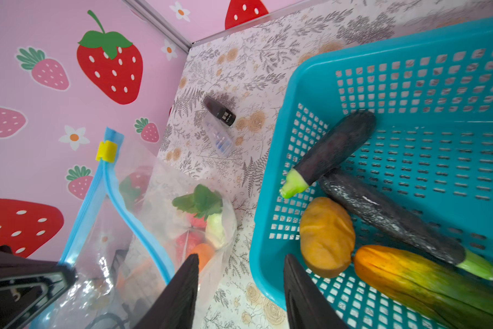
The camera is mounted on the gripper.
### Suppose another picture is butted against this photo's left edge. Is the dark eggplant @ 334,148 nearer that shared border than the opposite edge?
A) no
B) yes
A

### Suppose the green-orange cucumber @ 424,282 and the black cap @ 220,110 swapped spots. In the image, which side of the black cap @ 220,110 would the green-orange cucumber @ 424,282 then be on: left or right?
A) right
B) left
B

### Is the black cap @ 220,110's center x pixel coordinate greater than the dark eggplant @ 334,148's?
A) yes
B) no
B

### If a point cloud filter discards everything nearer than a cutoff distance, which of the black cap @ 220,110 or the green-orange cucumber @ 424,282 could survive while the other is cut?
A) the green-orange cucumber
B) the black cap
B

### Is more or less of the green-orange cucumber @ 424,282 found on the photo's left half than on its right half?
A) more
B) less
B

